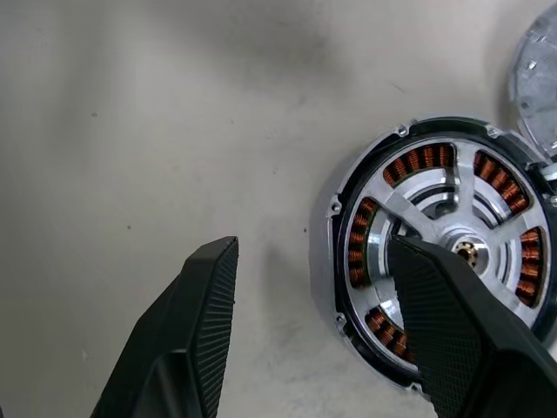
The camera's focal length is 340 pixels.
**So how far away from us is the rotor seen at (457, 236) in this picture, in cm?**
11.9 cm.

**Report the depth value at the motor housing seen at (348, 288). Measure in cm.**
11.8 cm.

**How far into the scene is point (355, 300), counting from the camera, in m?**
0.119 m.

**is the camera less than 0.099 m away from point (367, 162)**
No.

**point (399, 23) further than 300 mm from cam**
No.

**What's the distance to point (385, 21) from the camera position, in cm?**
14.5 cm.

